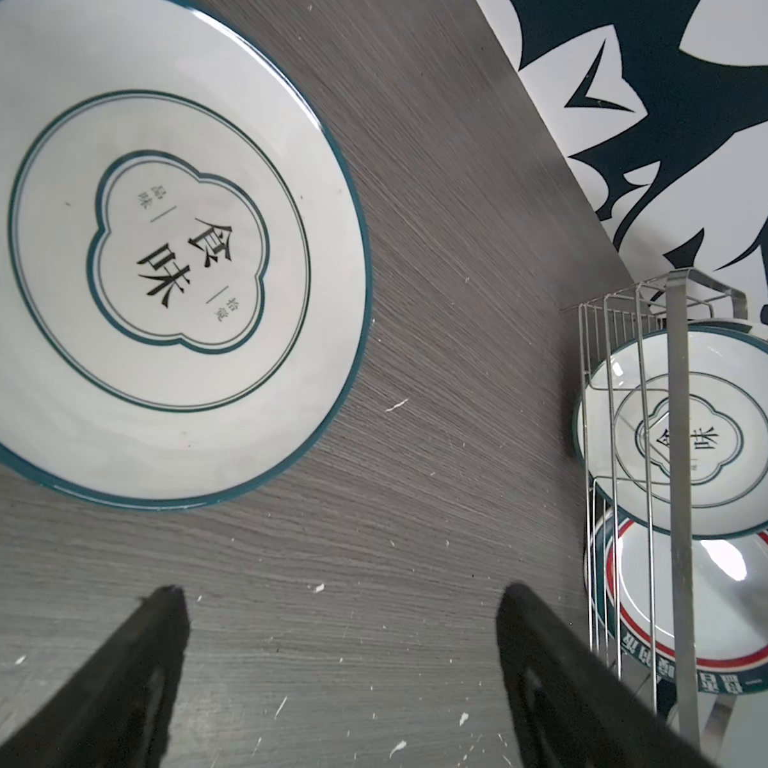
gripper advance needed to reach the lone plate at (112, 266): 11.2 centimeters
Gripper-view vertical move to the lone plate at (112, 266): up
hand lateral shift for the lone plate at (112, 266): left by 8.9 centimeters
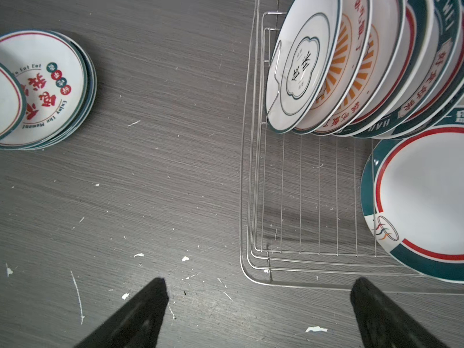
gripper advance needed to reach the dish rack at (257, 211): 20.8 centimeters
hand lateral shift for the dish rack at (257, 211): left by 0.4 centimeters
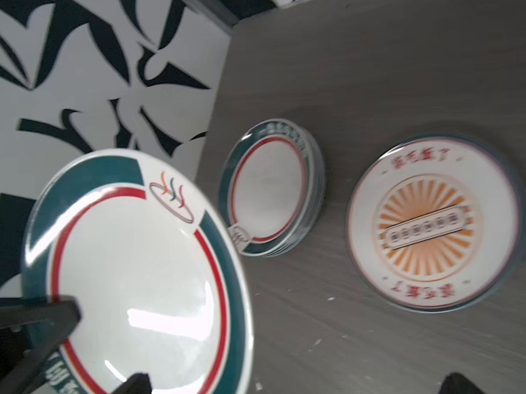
gripper advance needed to reach the orange sunburst at (431, 224): 22.3 centimeters
hand lateral shift for the orange sunburst at (431, 224): right by 14.8 centimeters
